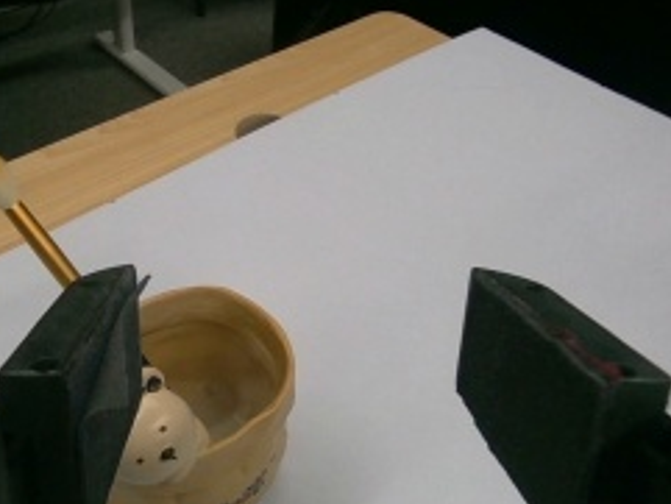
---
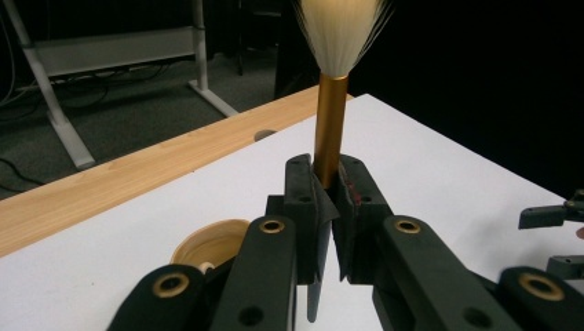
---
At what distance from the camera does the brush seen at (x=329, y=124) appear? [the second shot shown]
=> 92 millimeters
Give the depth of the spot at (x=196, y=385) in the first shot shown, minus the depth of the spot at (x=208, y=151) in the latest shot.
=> -187 millimeters
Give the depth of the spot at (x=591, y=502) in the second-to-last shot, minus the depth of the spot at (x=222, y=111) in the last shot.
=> -1599 millimeters
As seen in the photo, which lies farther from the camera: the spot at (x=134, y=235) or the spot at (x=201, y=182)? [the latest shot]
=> the spot at (x=201, y=182)
